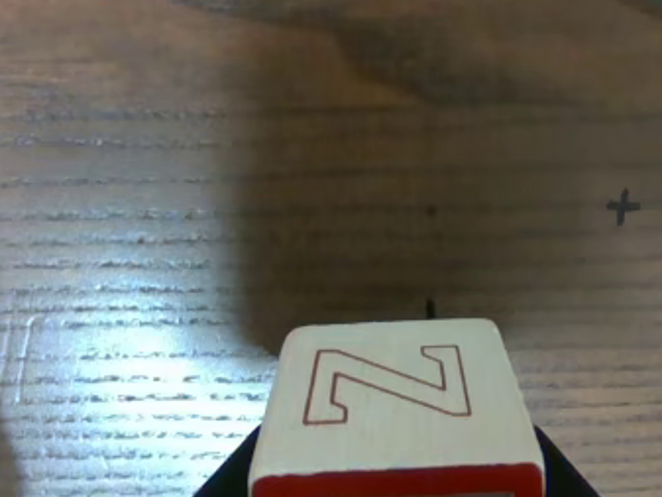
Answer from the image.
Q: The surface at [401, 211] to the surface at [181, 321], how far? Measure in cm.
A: 4.2
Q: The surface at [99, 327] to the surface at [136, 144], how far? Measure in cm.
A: 3.2
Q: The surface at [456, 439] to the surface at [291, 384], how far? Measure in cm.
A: 2.2
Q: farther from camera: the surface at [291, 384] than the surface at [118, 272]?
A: no
